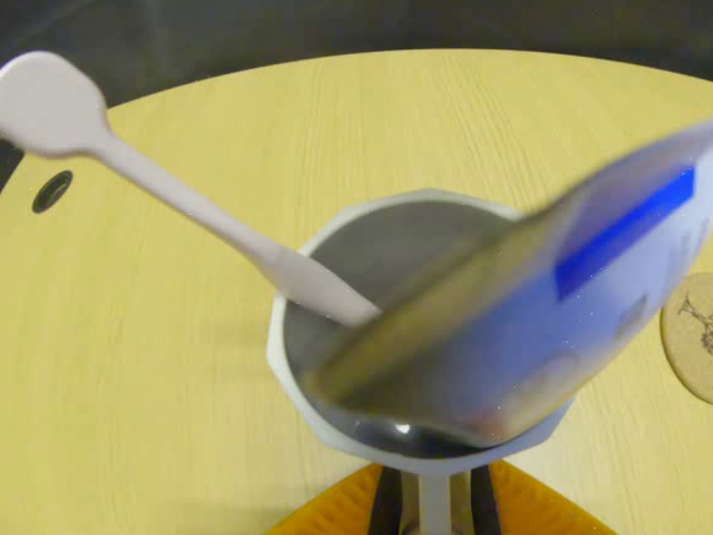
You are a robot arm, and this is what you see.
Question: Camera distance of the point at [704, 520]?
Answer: The point at [704, 520] sits about 10.9 centimeters away.

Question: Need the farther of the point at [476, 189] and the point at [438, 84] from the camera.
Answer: The point at [438, 84] is farther.

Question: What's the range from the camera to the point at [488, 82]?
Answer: About 32.2 centimeters from the camera.

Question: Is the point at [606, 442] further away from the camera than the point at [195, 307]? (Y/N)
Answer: N.

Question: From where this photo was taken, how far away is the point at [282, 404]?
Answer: About 19.1 centimeters from the camera.

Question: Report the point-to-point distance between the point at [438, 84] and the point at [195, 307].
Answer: The distance is about 29.2 centimeters.

